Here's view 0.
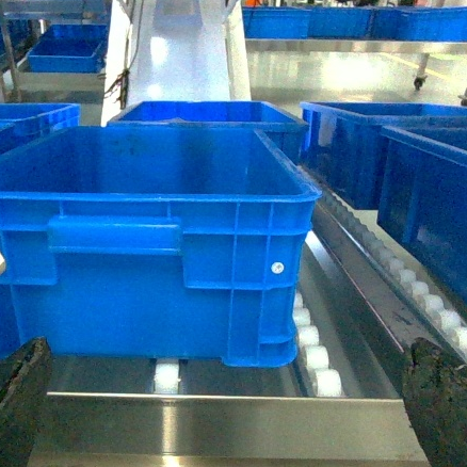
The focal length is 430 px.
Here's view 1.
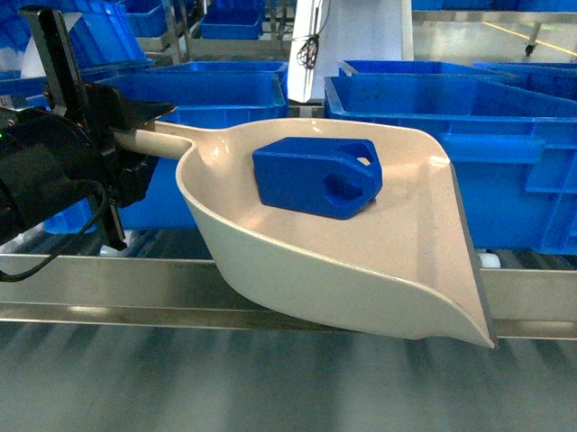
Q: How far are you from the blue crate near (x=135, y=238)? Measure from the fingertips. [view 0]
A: The fingertips are 23 centimeters from the blue crate near (x=135, y=238).
